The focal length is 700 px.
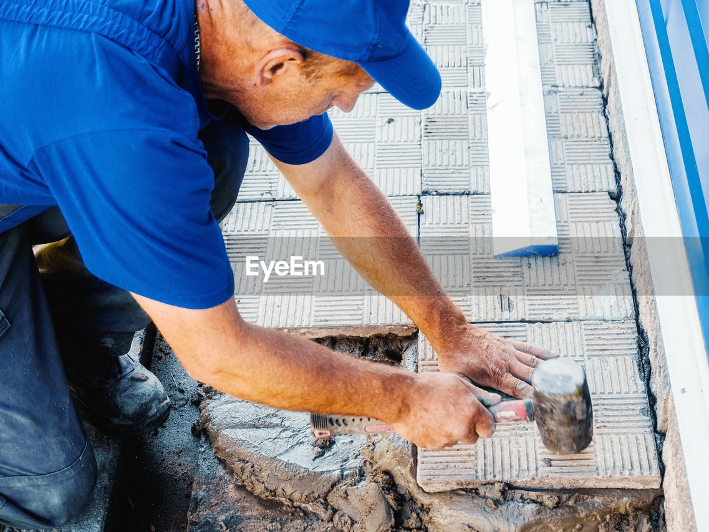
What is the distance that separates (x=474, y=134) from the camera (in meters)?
3.87

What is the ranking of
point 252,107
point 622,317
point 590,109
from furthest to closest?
point 590,109 > point 622,317 > point 252,107

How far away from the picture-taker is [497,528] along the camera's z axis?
2.62 meters

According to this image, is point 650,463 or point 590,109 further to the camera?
point 590,109

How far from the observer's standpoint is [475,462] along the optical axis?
270cm

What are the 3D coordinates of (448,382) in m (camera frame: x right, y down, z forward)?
(0.29, 0.36, 2.17)

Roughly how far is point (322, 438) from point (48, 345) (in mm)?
1161

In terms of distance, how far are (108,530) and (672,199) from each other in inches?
104

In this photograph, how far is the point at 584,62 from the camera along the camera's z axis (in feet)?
13.5

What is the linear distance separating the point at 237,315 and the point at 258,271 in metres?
1.51

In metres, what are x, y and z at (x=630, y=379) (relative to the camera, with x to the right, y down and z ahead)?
(1.13, 0.46, 2.88)

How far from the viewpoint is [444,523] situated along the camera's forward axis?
8.83ft

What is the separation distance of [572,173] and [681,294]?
3.63 feet

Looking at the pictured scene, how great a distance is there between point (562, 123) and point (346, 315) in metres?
1.65

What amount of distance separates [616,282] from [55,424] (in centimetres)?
241

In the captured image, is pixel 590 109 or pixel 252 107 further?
pixel 590 109

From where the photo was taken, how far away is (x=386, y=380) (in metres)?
2.11

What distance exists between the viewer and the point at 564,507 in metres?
2.64

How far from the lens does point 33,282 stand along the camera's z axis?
254cm

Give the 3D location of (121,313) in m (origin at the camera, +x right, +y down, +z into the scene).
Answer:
(-0.95, 0.19, 2.84)

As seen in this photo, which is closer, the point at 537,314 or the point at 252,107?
the point at 252,107

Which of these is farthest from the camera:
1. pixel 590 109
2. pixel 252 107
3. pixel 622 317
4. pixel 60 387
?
pixel 590 109

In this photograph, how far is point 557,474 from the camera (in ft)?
8.65
